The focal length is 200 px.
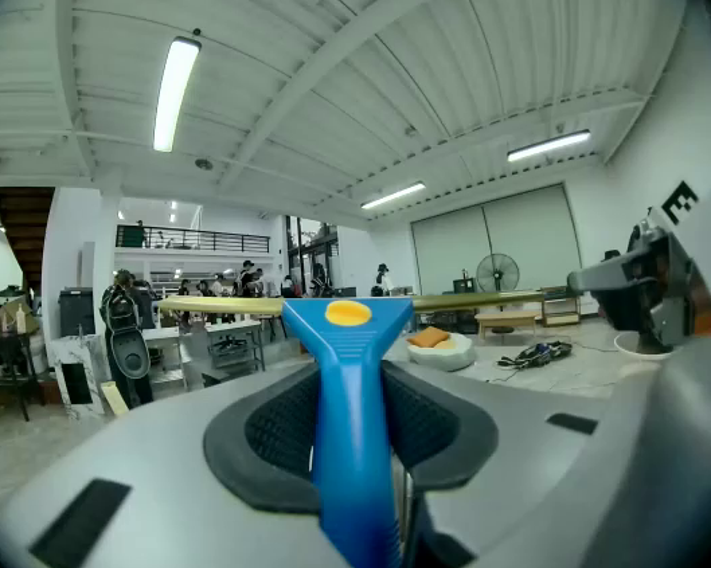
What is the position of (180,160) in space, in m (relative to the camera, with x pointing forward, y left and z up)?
(1.730, 2.160, 1.492)

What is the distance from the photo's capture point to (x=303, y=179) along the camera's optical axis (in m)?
2.833

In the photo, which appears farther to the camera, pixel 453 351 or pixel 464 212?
pixel 464 212

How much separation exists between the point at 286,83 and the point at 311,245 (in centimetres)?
552.2

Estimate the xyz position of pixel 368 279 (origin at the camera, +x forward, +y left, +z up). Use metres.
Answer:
(5.632, -0.376, 0.112)

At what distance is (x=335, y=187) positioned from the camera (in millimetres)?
3238

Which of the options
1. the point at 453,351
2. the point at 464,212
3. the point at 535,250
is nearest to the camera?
the point at 453,351

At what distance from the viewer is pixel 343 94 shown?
139.4 centimetres

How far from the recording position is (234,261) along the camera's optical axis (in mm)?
6232

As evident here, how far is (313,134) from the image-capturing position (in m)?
1.906

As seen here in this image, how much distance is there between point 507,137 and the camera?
6.632 feet

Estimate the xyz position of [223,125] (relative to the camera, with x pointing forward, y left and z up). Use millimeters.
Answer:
(1456, 1332, 1587)

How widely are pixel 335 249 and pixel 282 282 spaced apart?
2234 millimetres

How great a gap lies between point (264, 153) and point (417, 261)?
3997 mm

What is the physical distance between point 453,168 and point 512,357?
302.8 cm

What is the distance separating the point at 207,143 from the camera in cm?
162.0

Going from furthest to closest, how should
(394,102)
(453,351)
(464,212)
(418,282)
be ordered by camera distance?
(418,282)
(464,212)
(453,351)
(394,102)

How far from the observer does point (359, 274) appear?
5821mm

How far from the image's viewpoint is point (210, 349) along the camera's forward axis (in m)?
2.313

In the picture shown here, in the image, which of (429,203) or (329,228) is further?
(329,228)

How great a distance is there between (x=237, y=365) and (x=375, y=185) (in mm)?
3582

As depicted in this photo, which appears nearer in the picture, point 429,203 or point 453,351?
point 453,351

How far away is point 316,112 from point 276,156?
0.879m
